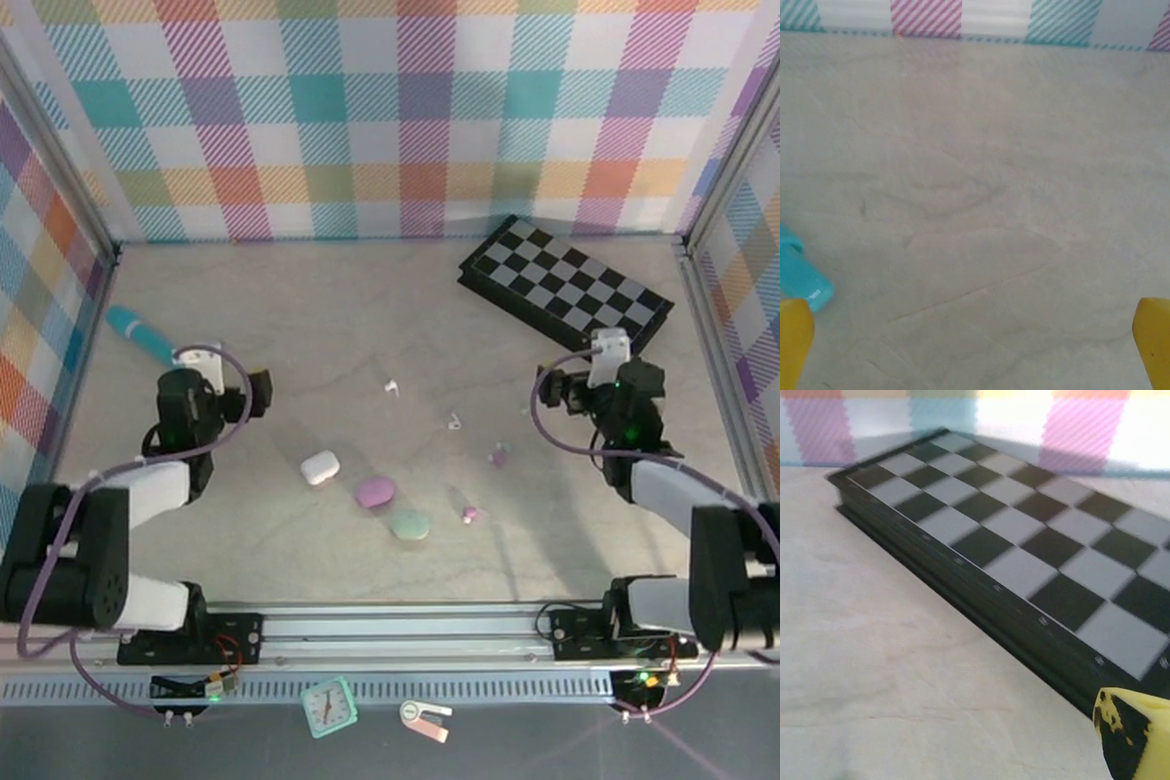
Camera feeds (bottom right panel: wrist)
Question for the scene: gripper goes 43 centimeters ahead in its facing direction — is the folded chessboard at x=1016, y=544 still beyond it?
No

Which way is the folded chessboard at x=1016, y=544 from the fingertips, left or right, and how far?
2.7 inches to the right

